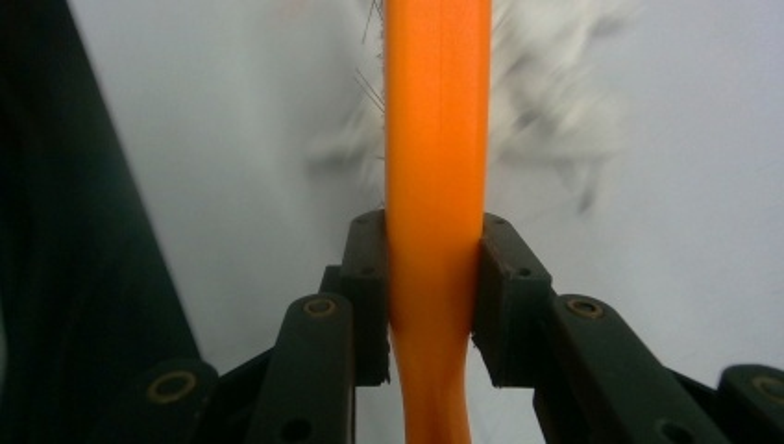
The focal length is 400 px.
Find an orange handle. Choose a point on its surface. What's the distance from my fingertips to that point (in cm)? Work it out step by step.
Where the fingertips would meet: at (423, 245), depth ≈ 11.2 cm
Orange handle: at (437, 32), depth ≈ 7.9 cm
Ahead = object depth - fingertip depth = 7.9 - 11.2 = -3.3 cm
Right of the fingertips ≈ 0.0 cm
Down from the fingertips ≈ -4.4 cm
Total distance = sqrt(ahead^2 + right^2 + down^2) = sqrt((-3.3)^2 + 0.0^2 + (-4.4)^2) = 5.5 cm
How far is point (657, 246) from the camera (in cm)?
20.4
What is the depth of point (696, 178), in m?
0.208
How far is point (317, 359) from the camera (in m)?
0.059
